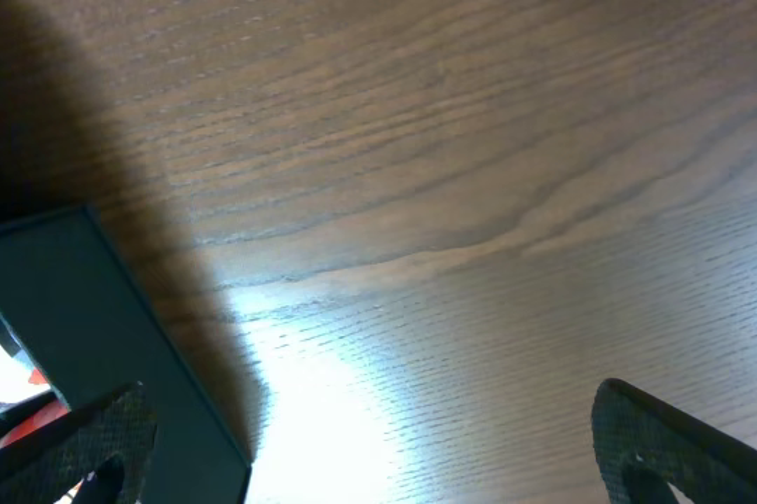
* **measured fingertip distance to the box at (41, 261):** 165 mm
